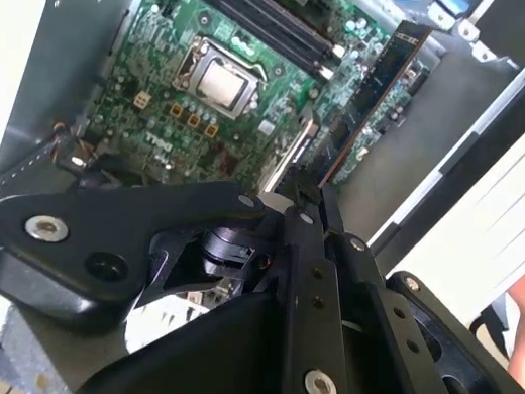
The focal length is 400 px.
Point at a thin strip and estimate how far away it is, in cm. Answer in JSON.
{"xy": [369, 90], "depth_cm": 15.1}
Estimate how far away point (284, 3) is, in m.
0.331
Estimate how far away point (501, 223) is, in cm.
47.7
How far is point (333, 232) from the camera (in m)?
0.129
